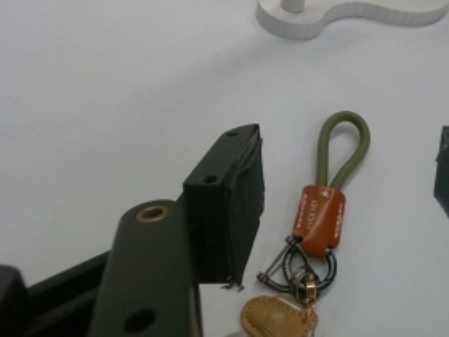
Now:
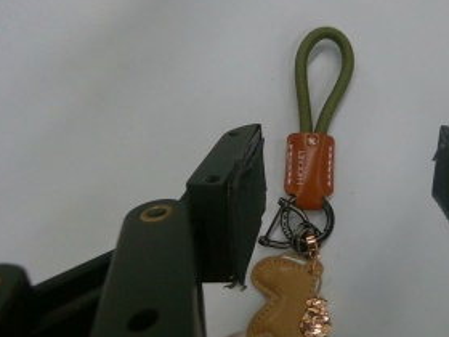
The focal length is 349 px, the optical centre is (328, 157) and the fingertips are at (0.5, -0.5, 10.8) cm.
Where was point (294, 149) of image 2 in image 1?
[308, 199]
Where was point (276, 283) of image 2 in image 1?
[267, 324]
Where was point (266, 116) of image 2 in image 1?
[286, 170]
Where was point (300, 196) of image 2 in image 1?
[307, 240]
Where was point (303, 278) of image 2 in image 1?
[296, 326]
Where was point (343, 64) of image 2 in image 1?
[361, 142]
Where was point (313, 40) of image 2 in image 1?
[336, 120]
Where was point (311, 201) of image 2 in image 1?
[317, 247]
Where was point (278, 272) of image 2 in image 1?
[270, 313]
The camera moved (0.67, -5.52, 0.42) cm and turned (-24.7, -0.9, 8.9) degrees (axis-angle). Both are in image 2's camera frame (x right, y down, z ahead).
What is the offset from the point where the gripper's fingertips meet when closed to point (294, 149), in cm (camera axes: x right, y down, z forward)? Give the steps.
Same point in image 1: (308, 199)
Lens distortion: small
Without the rotation = (308, 199) rotated by (24.7, 0.9, -8.9) degrees = (308, 48)
Shift in y = 48 - 149 = -101 px
Pixels from centre = 48 - 157 = -109 px
Depth = (focal length · move down - pixels from centre · move ahead) / shift = (349 · (-5.52) - (-109) · 0.42) / (-101) = (-1926.48 - (-45.78)) / (-101) = -1880.7 / (-101) = 18.6 cm
Right of the camera = (x - centre x) · depth / focal length = (294 - 328) · 18.6 / 349 = -1.8 cm
Down from the camera = (y - centre y) · depth / focal length = (149 - 157) · 18.6 / 349 = -0.4 cm
Offset = (right, down, depth) - fingertips = (-1.8, -0.4, 18.6) - (0.5, -0.5, 10.8) = (-2.3, 0.1, 7.8) cm
Between the fingers? no
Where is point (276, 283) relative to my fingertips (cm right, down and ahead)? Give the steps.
Same point in image 1: (267, 324)
Lens distortion: small
Without the rotation = (267, 324) rotated by (24.7, 0.9, -8.9) degrees = (291, 169)
Shift in y = 169 - 283 = -114 px
Pixels from centre = 169 - 157 = 12 px
Depth = (focal length · move down - pixels from centre · move ahead) / shift = (349 · (-5.52) - 12 · 0.42) / (-114) = (-1926.48 - 5.04) / (-114) = -1931.52 / (-114) = 16.9 cm
Right of the camera = (x - centre x) · depth / focal length = (276 - 328) · 16.9 / 349 = -2.5 cm
Down from the camera = (y - centre y) · depth / focal length = (283 - 157) · 16.9 / 349 = 6.1 cm
Offset = (right, down, depth) - fingertips = (-2.5, 6.1, 16.9) - (0.5, -0.5, 10.8) = (-3.0, 6.6, 6.1) cm
Between the fingers? no
